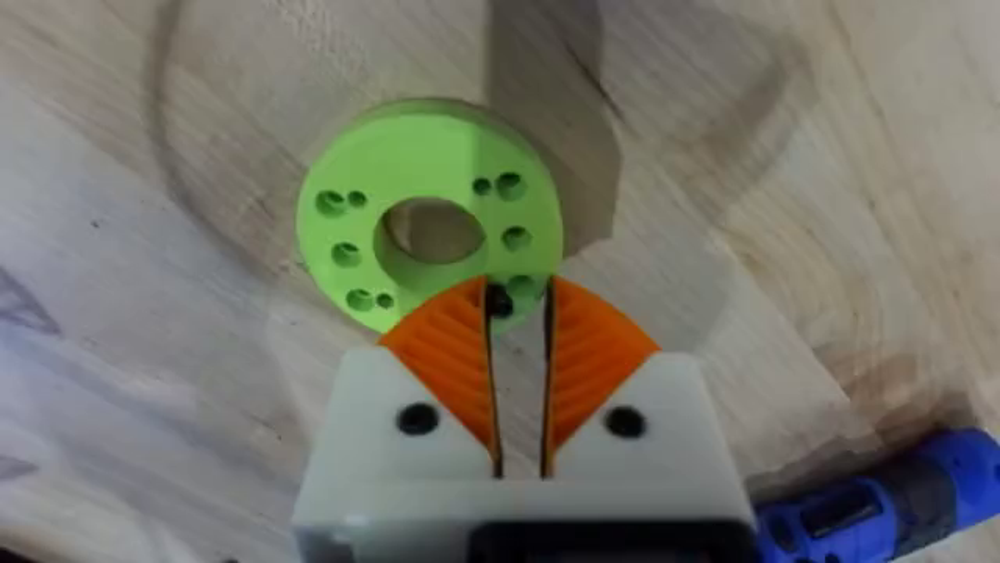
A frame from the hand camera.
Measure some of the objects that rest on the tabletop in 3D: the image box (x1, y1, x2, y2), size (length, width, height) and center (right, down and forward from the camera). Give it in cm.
- green plastic ring: [297, 100, 562, 332], [8.5, 6.9, 3.2], [-2.5, -2.3, 18.8] cm

